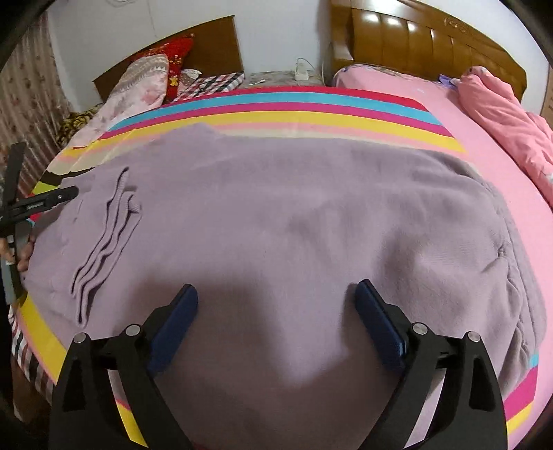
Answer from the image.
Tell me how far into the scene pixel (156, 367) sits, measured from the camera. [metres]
About 0.057 m.
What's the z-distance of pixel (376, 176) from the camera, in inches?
Around 5.8 in.
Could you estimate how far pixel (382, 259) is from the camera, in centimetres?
Looks like 11.1 cm.
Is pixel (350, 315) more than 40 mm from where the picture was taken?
Yep.
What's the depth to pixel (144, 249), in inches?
5.2 in from the camera.
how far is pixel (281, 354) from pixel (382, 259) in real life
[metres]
It's about 0.075 m.
